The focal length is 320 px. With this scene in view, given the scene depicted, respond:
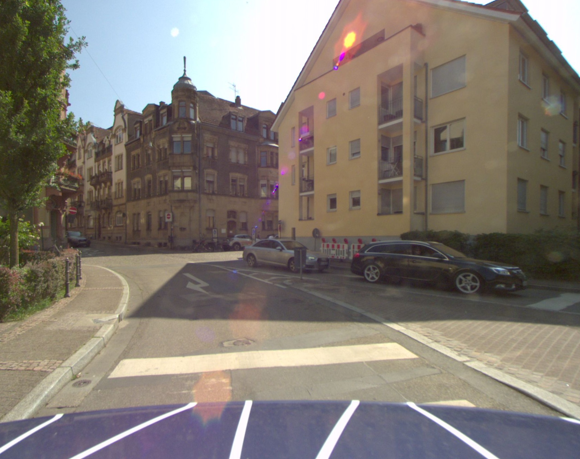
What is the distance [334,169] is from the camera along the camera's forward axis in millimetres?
19002

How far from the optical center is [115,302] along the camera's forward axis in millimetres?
7066

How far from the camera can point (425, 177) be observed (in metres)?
16.5

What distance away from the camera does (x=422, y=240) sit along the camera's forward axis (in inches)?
565

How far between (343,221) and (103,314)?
47.1 ft

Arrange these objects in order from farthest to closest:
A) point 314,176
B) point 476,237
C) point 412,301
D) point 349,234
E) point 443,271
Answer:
point 314,176 > point 349,234 > point 476,237 > point 443,271 > point 412,301

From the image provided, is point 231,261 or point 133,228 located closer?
point 231,261

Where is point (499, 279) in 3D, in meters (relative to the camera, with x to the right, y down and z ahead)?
(5.13, 1.27, 8.63)

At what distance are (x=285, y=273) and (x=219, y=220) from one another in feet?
61.2

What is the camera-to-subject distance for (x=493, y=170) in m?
14.5

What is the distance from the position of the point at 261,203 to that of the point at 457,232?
73.0 feet

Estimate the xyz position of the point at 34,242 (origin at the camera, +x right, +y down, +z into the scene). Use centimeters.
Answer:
(-895, 45, 991)

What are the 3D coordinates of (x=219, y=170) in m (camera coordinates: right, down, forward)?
(-7.22, -5.81, 31.15)

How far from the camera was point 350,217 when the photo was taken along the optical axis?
713 inches

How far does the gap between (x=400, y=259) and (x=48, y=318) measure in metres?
9.39

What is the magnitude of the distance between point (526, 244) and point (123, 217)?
39498 mm

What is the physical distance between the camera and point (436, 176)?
16138 mm

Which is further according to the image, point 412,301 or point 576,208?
point 576,208

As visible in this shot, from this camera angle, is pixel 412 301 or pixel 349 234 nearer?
pixel 412 301

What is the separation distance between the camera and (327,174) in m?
19.4

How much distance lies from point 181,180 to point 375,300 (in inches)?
1164

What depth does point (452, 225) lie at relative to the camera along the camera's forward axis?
15.6 meters

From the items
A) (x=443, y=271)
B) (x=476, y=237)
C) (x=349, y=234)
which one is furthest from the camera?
(x=349, y=234)
